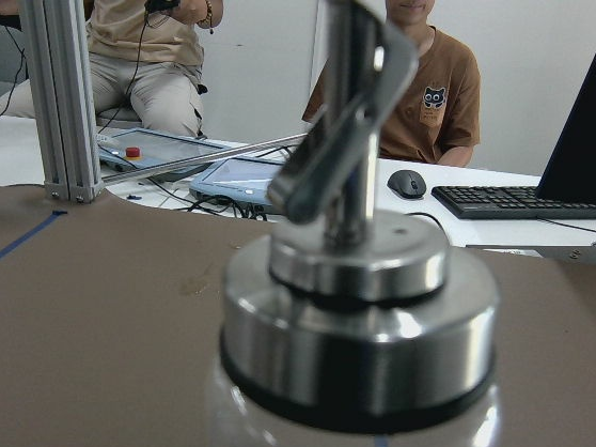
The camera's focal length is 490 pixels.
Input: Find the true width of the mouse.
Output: 79 mm
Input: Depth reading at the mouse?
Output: 1047 mm
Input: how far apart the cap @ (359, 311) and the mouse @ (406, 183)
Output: 898 mm
